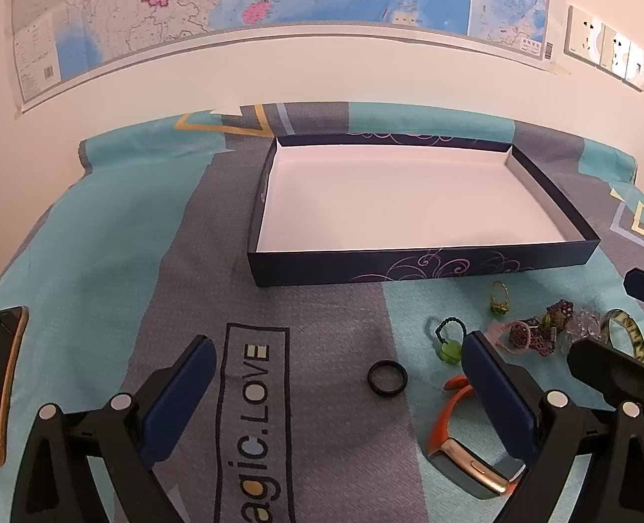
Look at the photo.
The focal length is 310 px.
Input: What's the depth of the point at (x=159, y=299) in this frame? Reply in plain English.
Output: The point at (x=159, y=299) has a depth from the camera of 19.7 cm.
Input: Quick check: how far is the point at (x=344, y=230) from the point at (x=186, y=221)? Reply in plain English.
Output: Between the point at (x=344, y=230) and the point at (x=186, y=221), the distance is 14.3 cm.
Input: Let me know whether the point at (x=471, y=16) is farther from the camera than 60 cm. Answer yes or no.
Output: No
